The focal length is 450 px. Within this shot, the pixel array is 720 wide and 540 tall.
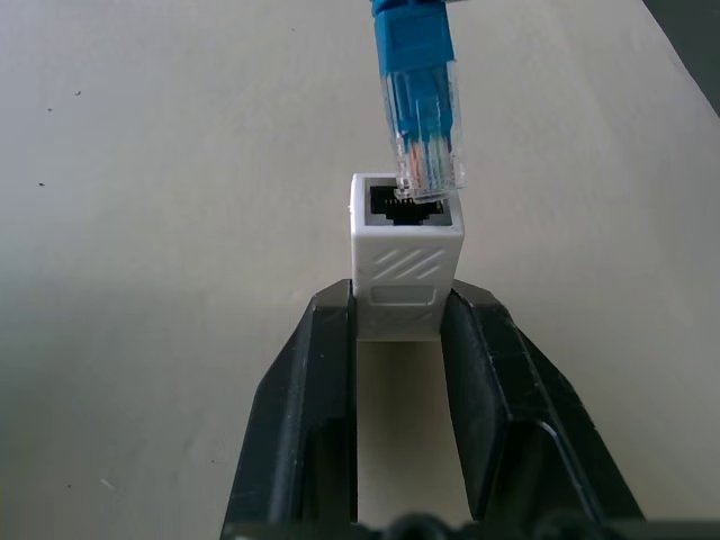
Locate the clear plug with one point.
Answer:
(426, 135)

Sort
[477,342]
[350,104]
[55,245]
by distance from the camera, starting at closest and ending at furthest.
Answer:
[477,342], [55,245], [350,104]

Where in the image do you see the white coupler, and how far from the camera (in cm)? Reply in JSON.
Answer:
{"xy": [404, 262], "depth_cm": 8.2}

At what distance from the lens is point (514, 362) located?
0.221 feet

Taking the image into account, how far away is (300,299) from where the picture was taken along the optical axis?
10.5 centimetres

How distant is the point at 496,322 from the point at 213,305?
65 mm

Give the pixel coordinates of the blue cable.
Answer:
(413,20)

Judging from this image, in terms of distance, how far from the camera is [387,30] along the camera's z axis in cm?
6.5

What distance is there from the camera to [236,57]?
0.494ft

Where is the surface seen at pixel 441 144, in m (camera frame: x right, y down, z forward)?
(0.013, -0.020, 0.071)

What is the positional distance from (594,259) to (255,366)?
0.091 metres

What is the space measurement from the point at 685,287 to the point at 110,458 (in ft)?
0.468

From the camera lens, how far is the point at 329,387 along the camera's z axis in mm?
64

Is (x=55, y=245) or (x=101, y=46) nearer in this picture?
(x=55, y=245)

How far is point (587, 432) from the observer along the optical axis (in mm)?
60

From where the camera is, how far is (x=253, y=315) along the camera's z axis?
10.3cm

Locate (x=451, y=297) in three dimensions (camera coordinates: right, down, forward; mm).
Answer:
(18, 5, 88)

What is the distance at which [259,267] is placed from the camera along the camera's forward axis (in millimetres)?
110

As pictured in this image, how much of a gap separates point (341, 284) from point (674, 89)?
15.4cm

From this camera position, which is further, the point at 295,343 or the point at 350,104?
the point at 350,104
